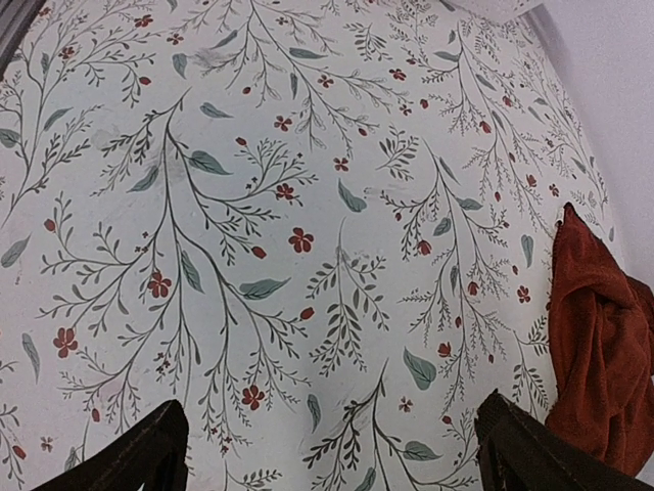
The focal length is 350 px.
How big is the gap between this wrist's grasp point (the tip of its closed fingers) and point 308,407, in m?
0.117

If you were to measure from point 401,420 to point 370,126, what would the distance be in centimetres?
22.5

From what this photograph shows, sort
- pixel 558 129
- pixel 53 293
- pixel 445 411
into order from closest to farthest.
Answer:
pixel 53 293 < pixel 445 411 < pixel 558 129

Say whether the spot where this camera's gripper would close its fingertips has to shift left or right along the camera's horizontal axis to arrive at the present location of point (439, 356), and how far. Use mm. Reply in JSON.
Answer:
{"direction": "right", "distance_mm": 79}

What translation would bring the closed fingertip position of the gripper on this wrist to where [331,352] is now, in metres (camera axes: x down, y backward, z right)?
(0.017, -0.120, 0.001)

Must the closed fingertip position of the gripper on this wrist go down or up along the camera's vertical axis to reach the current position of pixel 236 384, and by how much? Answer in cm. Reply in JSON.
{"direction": "down", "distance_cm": 3.1}

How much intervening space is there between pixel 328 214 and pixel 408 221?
0.062m

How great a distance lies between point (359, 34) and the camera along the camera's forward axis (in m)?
0.310

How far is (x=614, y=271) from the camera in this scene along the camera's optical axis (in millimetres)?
273

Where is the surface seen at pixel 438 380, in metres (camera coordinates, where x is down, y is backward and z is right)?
(0.097, -0.227, 0.079)

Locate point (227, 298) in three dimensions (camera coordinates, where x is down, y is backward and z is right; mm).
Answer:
(33, -205, -62)

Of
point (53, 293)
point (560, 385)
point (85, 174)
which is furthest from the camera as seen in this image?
point (560, 385)

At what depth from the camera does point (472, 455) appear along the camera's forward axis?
0.711 feet

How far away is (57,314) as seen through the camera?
0.553ft

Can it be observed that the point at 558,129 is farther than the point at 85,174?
Yes

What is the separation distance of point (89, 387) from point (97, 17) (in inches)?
12.58

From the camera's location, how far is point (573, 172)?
354 millimetres

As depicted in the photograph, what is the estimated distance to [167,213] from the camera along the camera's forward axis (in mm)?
208

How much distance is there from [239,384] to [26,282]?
15.7cm

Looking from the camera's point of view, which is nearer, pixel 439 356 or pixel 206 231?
pixel 206 231

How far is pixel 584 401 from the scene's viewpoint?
225 millimetres

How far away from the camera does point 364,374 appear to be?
21.4 cm

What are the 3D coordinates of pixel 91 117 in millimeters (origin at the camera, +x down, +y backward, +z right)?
(-95, -209, -179)

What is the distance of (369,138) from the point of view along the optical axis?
270 millimetres

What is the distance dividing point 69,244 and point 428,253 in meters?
0.253

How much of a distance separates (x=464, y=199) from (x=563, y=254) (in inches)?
4.89

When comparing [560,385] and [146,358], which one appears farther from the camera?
[560,385]
